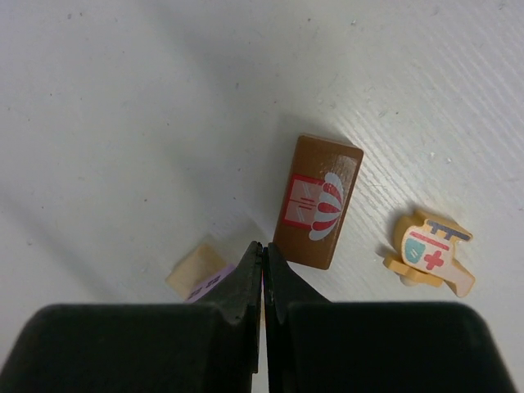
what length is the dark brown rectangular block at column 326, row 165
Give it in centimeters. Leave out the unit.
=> 6.0
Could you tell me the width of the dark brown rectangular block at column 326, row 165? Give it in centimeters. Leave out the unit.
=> 2.9
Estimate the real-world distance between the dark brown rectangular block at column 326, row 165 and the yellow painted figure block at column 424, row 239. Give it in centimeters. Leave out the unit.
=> 6.6
